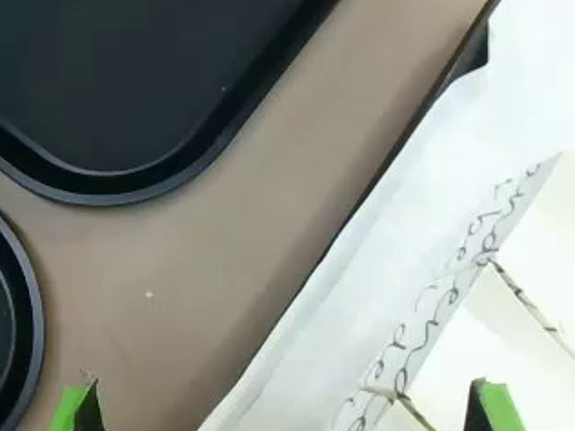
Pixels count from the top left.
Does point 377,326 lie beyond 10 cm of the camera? yes
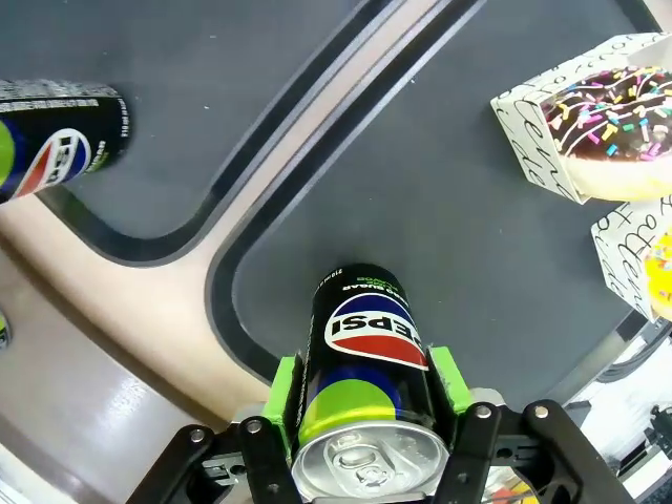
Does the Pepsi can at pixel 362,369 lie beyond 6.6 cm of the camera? yes
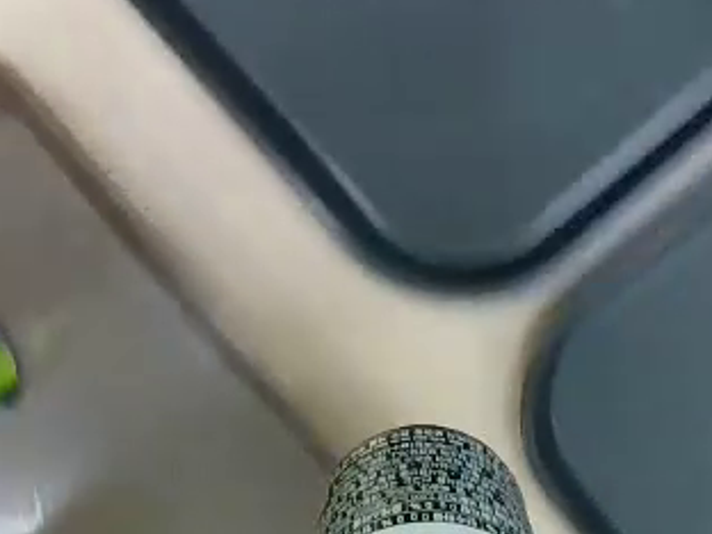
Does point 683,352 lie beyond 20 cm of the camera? yes
